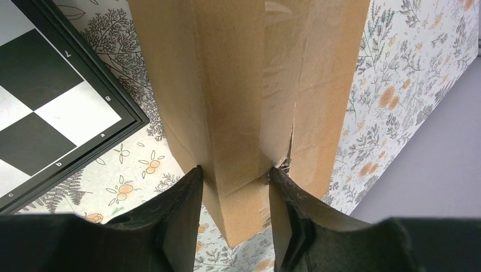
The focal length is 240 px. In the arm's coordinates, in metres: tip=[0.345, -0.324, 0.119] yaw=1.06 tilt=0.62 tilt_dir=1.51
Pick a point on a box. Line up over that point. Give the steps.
Box: pixel (251, 59)
Where the gripper would land: (238, 169)
Offset right in the picture ≈ -0.004 m
Offset up in the picture ≈ 0.072 m
Picture right, in the arm's axes = (cos(yaw), sin(yaw)) = (cos(1.06), sin(1.06)) = (0.489, 0.872)
Picture up, in the arm's axes = (-sin(yaw), cos(yaw)) = (-0.872, 0.489)
Move = offset right · picture right + offset up · picture up = -0.004 · (0.489, 0.872) + 0.072 · (-0.872, 0.489) = (-0.065, 0.032) m
Goal = tip + move = (0.345, -0.324) + (-0.065, 0.032) = (0.280, -0.292) m
Length of the move = √((-0.065)² + 0.032²) = 0.072 m
Already lined up (within 0.02 m)? 0.072 ≥ 0.02, so no
